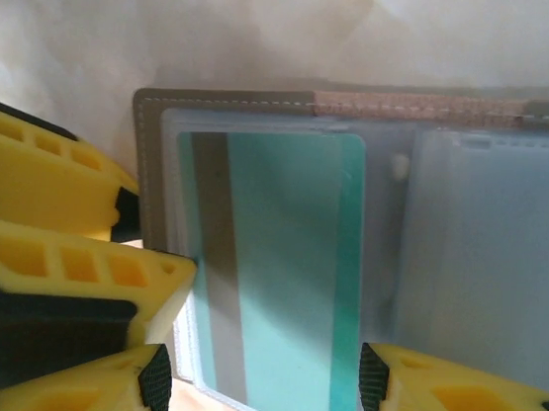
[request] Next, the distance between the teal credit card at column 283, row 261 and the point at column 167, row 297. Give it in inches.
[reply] 1.2
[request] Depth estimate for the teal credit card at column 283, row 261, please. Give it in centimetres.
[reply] 10.1
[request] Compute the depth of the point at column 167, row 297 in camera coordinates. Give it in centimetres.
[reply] 9.3
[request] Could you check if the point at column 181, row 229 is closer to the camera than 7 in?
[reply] Yes.
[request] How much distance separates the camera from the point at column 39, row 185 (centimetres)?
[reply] 11.2
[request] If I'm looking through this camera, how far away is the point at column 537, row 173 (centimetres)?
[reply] 7.1
